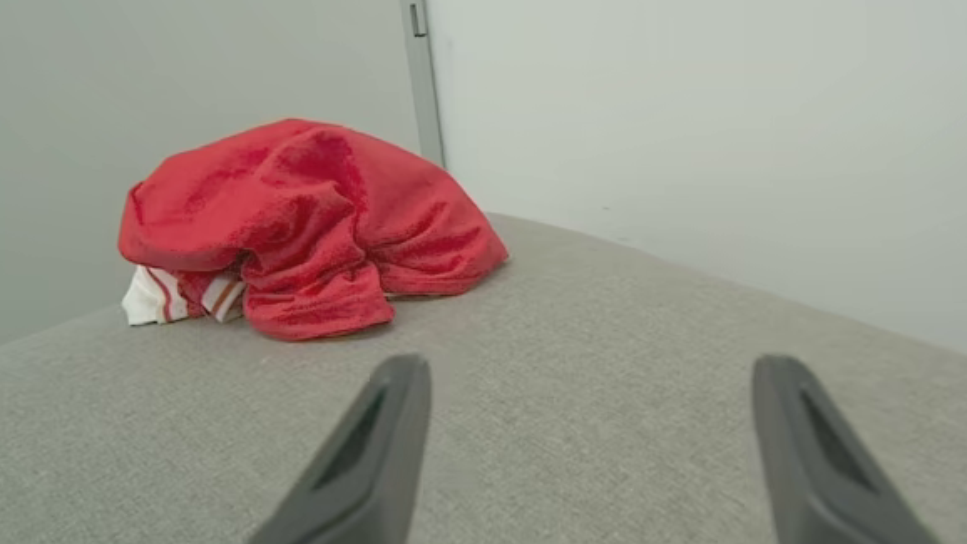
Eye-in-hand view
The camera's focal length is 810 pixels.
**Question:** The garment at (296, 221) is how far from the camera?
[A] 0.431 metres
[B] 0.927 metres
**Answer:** [A]

